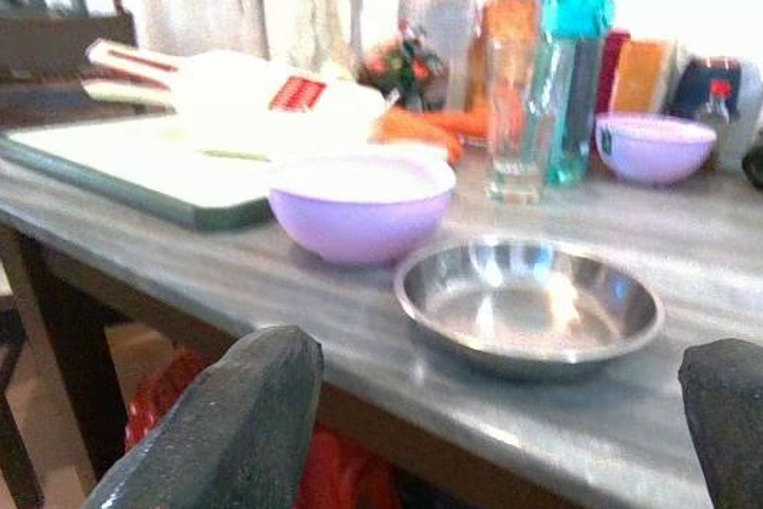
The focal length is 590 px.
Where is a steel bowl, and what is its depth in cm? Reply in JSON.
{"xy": [528, 301], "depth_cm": 37.8}
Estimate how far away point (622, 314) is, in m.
0.35
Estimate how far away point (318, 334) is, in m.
0.34
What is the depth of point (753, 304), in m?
0.41
